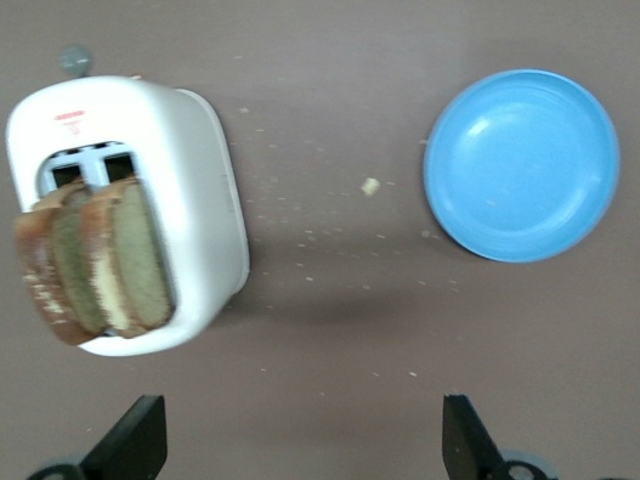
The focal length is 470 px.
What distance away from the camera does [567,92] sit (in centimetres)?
46.2

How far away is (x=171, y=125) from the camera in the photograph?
37.0 centimetres

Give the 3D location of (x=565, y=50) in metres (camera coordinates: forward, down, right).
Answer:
(0.472, -0.197, 0.255)

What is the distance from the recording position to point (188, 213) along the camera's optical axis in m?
0.375

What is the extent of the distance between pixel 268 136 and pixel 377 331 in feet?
0.821

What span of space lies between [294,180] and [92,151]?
211 millimetres

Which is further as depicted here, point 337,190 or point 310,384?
point 310,384

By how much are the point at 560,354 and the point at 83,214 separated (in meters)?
0.513

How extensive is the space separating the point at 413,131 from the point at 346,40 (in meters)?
0.117

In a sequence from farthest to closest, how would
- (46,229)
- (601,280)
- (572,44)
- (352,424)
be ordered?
1. (352,424)
2. (601,280)
3. (572,44)
4. (46,229)

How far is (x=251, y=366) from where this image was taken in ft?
1.838

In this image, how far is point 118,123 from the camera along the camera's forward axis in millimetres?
352

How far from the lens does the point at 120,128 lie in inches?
13.90

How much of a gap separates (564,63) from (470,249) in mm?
217

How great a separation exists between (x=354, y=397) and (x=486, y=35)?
1.406 ft

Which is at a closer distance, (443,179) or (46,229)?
(46,229)

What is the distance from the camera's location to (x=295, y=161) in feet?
1.670

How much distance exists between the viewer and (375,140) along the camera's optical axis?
501mm

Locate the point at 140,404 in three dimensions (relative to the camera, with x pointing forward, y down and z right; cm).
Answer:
(14.3, 4.9, -5.4)

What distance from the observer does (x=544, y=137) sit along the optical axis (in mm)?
482

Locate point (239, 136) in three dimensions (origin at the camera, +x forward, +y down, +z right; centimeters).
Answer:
(50.7, -11.1, -8.6)

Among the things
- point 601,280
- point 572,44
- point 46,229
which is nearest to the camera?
point 46,229

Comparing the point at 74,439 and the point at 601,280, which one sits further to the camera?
the point at 74,439
